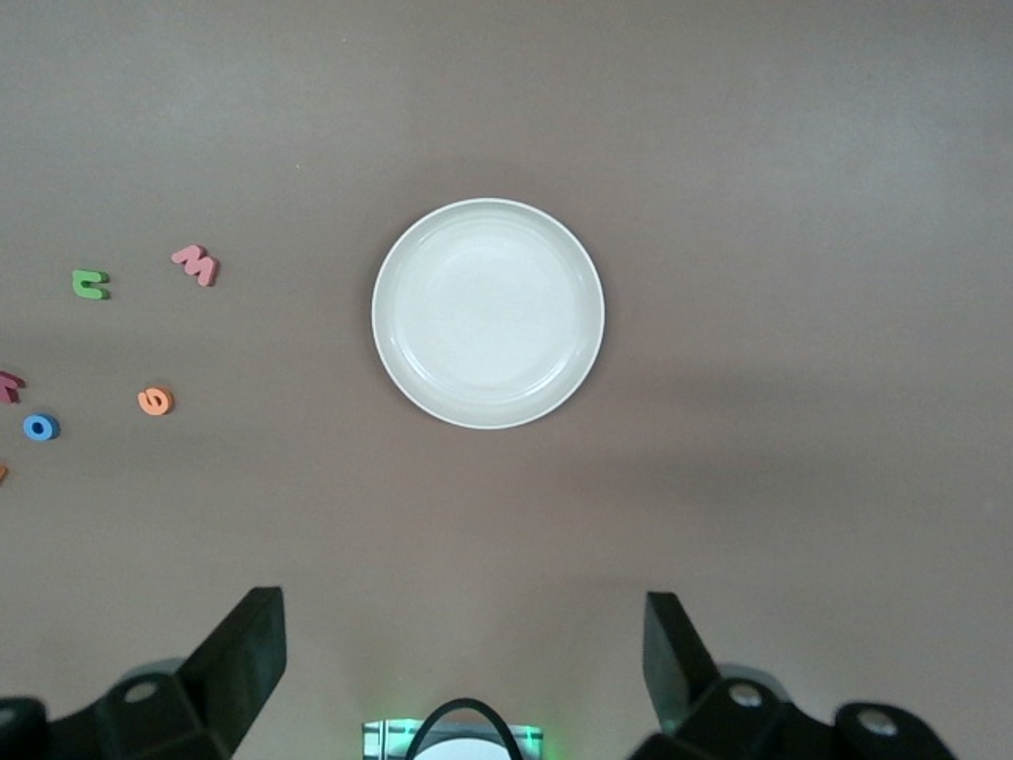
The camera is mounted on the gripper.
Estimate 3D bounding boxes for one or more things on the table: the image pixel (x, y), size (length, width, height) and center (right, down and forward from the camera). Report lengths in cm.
white plate: [488, 314]; [19.5, 19.3, 1.8]; [-1.6, -5.6, 53.8] cm

